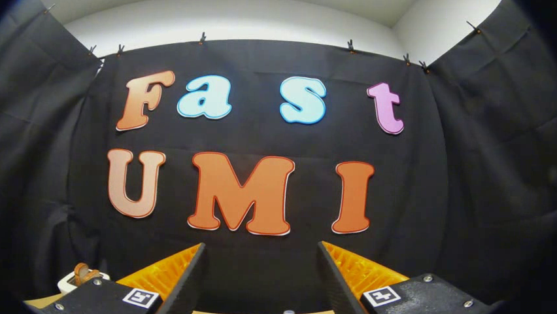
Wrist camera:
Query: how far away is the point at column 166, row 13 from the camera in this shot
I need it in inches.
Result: Approximately 43.6 inches.
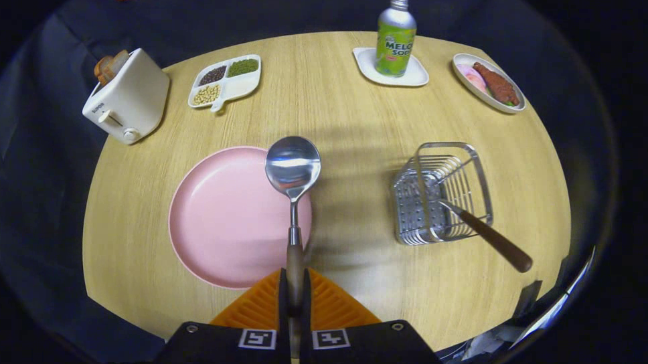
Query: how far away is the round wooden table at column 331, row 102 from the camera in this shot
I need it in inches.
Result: Approximately 13.7 inches.
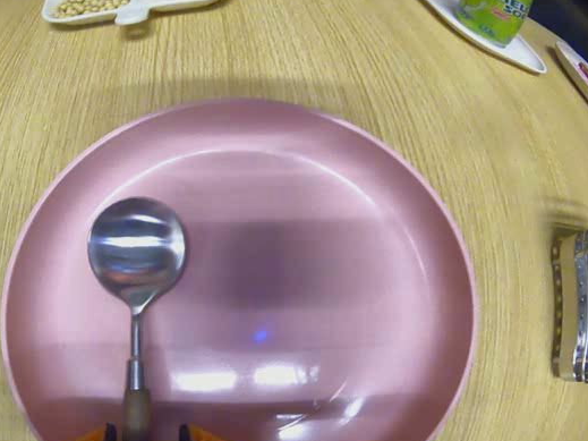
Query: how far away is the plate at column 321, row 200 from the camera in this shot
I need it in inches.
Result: Approximately 7.1 inches.
